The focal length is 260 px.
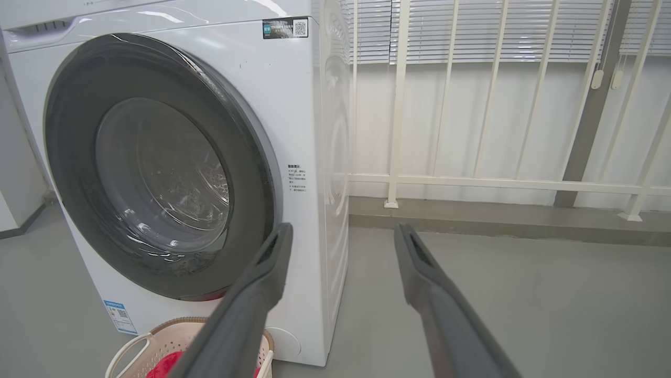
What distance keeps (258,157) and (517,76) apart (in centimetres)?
139.8

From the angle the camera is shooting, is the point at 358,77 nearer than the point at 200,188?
No

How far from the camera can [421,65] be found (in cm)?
126.4

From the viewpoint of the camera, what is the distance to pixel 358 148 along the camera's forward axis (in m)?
1.449

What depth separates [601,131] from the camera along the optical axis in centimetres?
121.6

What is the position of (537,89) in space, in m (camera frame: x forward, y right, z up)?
(1.149, 0.924, 0.567)

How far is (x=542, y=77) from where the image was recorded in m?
1.119

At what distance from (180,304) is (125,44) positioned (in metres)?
0.537

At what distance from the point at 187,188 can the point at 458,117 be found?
129.5 centimetres

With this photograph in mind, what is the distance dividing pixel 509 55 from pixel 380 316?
1294mm

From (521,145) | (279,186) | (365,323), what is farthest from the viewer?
(521,145)

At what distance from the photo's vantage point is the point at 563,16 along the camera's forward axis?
3.515ft

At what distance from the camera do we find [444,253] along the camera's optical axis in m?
1.129

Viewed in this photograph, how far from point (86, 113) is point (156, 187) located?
178mm

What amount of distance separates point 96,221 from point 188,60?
412 millimetres

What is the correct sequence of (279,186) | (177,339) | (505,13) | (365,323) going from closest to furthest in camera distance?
1. (279,186)
2. (177,339)
3. (365,323)
4. (505,13)

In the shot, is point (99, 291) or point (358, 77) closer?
point (99, 291)

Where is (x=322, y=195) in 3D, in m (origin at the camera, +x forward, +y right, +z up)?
(0.475, -0.025, 0.031)

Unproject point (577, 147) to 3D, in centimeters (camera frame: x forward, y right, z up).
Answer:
(124.3, 120.9, 32.7)

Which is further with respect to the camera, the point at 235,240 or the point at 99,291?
the point at 99,291

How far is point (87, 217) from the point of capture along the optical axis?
525 mm

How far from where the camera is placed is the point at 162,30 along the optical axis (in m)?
0.385

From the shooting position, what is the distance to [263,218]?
1.477ft
